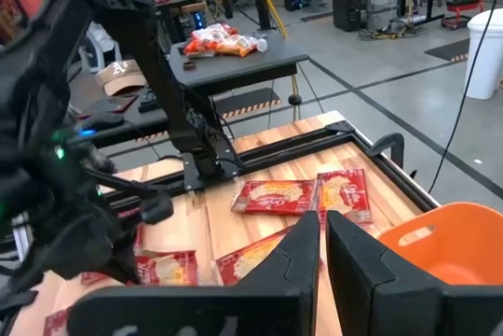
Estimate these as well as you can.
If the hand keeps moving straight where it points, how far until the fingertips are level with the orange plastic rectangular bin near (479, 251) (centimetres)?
25.4 centimetres
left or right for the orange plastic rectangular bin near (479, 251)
right
